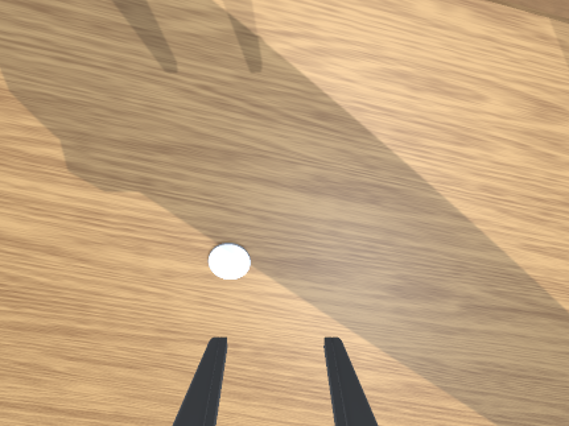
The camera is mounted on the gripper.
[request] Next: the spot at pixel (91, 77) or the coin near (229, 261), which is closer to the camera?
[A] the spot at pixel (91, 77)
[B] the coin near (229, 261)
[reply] [A]
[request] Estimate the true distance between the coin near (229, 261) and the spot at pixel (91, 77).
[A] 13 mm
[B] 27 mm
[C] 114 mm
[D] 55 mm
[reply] [C]
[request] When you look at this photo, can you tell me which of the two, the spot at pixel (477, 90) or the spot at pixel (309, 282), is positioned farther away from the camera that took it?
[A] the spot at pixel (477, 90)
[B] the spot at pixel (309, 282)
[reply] [B]
